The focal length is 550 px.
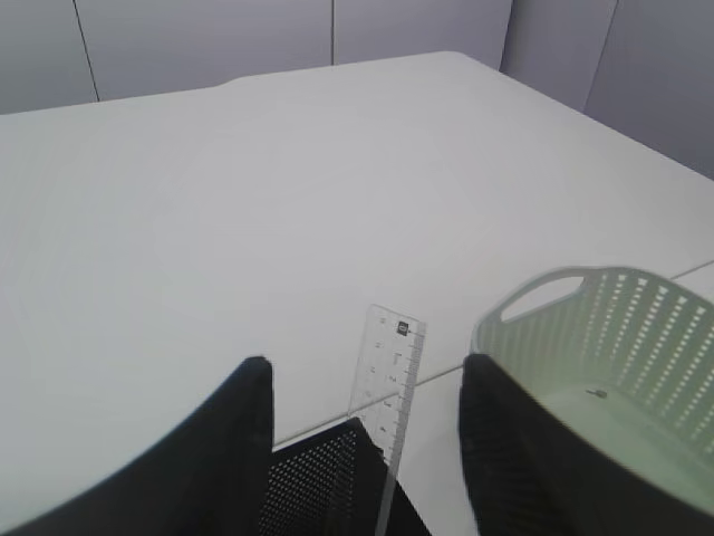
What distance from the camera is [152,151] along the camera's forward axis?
2.038 ft

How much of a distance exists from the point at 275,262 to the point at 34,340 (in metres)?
0.184

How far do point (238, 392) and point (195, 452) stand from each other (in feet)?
0.062

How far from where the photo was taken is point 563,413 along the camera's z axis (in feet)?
1.172

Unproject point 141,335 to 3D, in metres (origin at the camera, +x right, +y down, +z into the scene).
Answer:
(-0.157, 0.061, 0.398)

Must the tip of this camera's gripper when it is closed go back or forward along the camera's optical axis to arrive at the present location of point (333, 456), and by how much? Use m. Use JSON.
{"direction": "forward", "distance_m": 0.104}

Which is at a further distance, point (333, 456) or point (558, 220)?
point (558, 220)

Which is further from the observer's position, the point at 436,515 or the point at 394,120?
the point at 394,120

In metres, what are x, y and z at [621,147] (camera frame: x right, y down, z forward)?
(0.322, -0.125, 0.676)

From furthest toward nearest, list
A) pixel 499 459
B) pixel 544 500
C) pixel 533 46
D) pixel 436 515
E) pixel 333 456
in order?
pixel 533 46 → pixel 436 515 → pixel 333 456 → pixel 499 459 → pixel 544 500

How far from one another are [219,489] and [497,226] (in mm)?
479

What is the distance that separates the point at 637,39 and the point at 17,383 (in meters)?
1.018

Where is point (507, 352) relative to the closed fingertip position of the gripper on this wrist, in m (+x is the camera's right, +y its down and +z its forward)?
(0.085, 0.028, 0.202)

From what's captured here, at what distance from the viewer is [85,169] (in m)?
0.583

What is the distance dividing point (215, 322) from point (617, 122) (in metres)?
0.905

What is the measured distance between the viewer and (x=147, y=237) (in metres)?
0.492

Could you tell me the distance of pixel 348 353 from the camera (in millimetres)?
390

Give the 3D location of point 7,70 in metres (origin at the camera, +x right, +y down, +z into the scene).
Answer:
(-0.493, -0.253, 0.778)

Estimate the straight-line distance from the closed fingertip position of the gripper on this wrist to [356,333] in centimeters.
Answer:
28.7

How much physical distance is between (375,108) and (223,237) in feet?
1.116

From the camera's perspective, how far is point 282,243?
0.493 metres

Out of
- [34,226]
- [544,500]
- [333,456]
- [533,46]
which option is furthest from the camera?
[533,46]

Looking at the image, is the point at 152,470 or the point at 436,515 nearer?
the point at 152,470

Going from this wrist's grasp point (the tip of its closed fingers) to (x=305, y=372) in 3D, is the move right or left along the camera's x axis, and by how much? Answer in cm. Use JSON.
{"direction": "left", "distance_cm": 3.9}

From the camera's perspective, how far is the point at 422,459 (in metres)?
0.326

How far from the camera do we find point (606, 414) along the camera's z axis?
35.8 centimetres

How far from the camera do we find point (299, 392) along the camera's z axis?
362 millimetres
